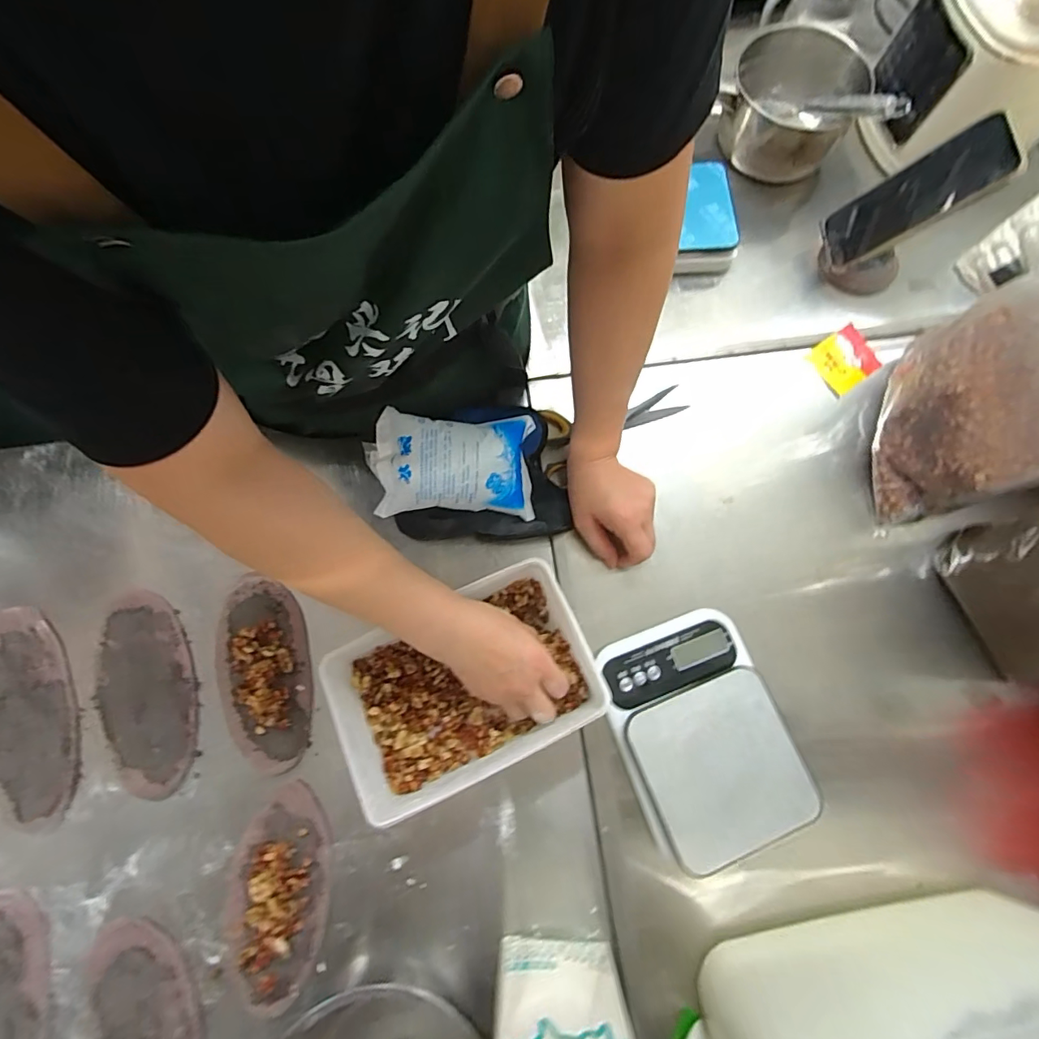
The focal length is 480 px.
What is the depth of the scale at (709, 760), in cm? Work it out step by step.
Edge pixels: (643, 630), (756, 853)
Actual size ≈ 23.1 cm
Size in pixels = sqrt((756 - 643)^2 + (853 - 630)^2) = 250 px
Distance = focal length * actual size / size in pixels = 480 * 23.1 / 250 = 44.4 cm
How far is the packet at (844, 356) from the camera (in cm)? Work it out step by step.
Edge pixels: (820, 377), (866, 341)
Actual size ≈ 6.9 cm
Size in pixels = sqrt((866 - 820)^2 + (377 - 341)^2) = 58 px
Distance = focal length * actual size / size in pixels = 480 * 6.9 / 58 = 57.1 cm
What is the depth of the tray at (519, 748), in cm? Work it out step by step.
Edge pixels: (341, 751), (582, 631)
Actual size ≈ 24.4 cm
Size in pixels = sqrt((582 - 341)^2 + (751 - 631)^2) = 269 px
Distance = focal length * actual size / size in pixels = 480 * 24.4 / 269 = 43.5 cm
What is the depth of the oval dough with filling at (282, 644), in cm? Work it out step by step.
Edge pixels: (256, 575), (273, 774)
Actual size ≈ 19.5 cm
Size in pixels = sqrt((273 - 256)^2 + (774 - 575)^2) = 200 px
Distance = focal length * actual size / size in pixels = 480 * 19.5 / 200 = 46.8 cm
